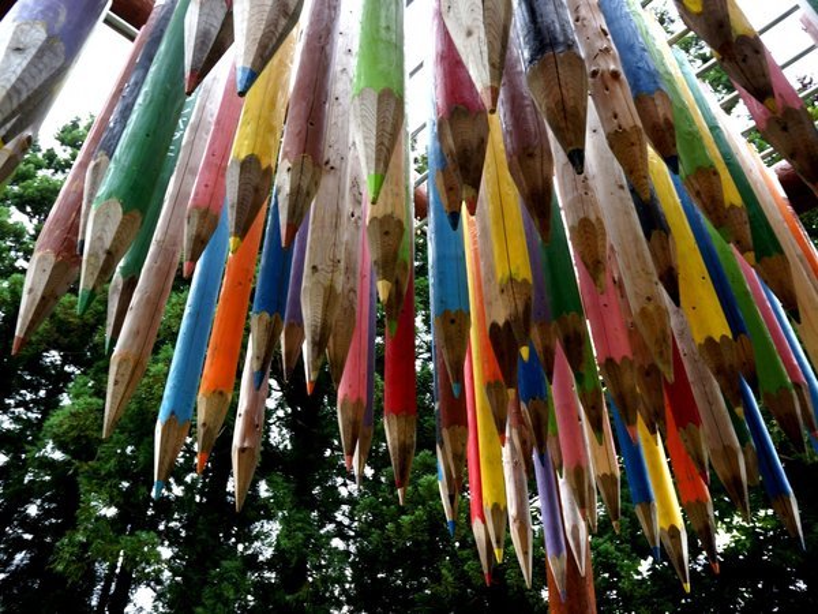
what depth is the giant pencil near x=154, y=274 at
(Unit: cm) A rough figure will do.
346 centimetres
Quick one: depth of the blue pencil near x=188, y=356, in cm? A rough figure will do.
380 centimetres
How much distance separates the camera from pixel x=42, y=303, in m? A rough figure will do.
2.99 metres
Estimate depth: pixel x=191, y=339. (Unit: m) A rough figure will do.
3.85 metres
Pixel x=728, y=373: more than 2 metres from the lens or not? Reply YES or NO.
YES
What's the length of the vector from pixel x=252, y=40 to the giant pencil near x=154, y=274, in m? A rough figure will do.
1.14 metres
